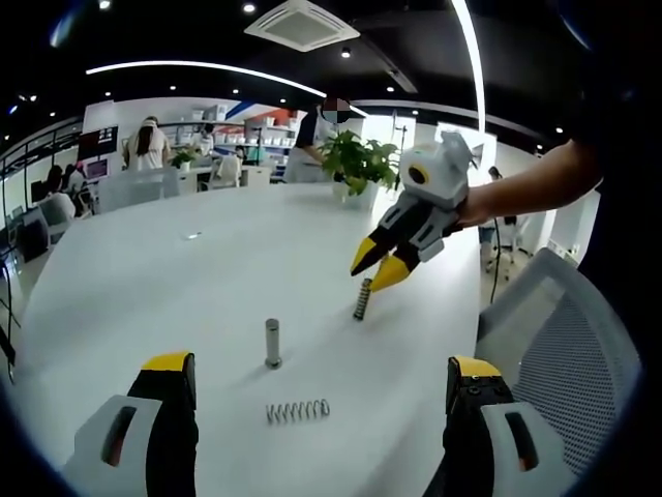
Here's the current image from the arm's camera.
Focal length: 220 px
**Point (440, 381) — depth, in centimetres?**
Approx. 18.7 centimetres

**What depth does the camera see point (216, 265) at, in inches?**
Approx. 13.9 inches

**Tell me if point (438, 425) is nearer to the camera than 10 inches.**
Yes

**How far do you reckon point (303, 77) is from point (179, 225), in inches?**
Approx. 200.7 inches

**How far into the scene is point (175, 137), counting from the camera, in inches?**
Approx. 128.6 inches

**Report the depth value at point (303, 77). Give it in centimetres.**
Approx. 369.7 centimetres

